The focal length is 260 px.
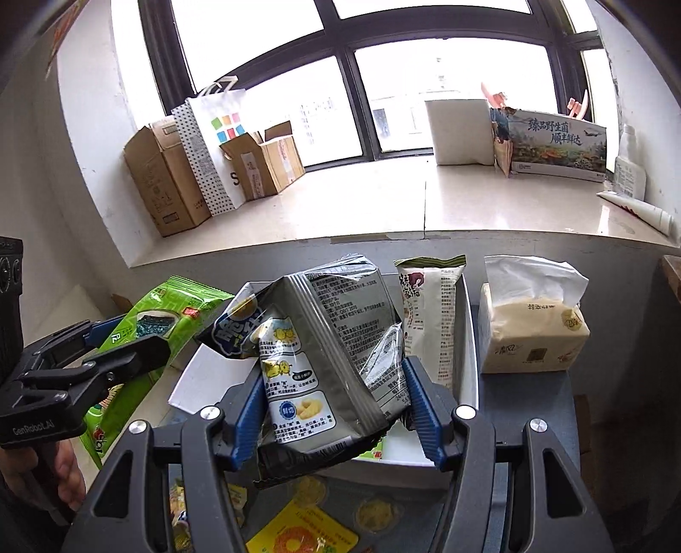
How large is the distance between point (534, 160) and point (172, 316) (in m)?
0.701

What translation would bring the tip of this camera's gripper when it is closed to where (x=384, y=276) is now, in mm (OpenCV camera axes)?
(56, -57, 169)

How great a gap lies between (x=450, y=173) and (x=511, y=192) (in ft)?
0.584

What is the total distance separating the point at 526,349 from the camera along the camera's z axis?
0.230 meters

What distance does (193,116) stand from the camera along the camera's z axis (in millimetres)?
536

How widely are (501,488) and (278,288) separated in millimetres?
281

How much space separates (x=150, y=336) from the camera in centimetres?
11.4

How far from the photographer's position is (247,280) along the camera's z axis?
514mm

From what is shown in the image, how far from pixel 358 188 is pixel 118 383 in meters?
0.569

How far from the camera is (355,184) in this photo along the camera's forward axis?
1.928 ft

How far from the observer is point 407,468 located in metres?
0.139

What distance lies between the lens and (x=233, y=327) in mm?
123

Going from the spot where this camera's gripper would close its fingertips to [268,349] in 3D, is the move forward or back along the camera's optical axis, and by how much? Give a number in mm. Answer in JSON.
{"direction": "back", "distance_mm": 24}

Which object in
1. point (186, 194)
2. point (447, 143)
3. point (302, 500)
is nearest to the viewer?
point (302, 500)

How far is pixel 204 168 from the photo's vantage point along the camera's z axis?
0.657m

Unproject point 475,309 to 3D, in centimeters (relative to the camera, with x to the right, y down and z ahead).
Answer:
(21.9, 2.3, 36.8)

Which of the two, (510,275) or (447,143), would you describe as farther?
(447,143)

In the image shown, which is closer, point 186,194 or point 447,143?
point 447,143

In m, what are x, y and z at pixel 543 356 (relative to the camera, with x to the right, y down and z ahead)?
(0.244, 0.072, 0.229)

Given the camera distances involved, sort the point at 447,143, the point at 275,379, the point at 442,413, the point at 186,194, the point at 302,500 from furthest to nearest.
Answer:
the point at 186,194, the point at 447,143, the point at 302,500, the point at 275,379, the point at 442,413

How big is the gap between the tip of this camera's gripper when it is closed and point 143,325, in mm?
133

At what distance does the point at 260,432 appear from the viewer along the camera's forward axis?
0.089 m

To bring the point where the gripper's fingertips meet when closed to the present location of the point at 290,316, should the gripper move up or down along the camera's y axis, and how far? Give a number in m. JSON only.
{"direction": "up", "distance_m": 0.027}

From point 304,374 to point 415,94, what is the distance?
884 millimetres

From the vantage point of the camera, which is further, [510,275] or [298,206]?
[298,206]

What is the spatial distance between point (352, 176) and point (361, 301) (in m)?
0.633

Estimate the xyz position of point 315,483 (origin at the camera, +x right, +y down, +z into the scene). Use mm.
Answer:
(-23, 207, 232)
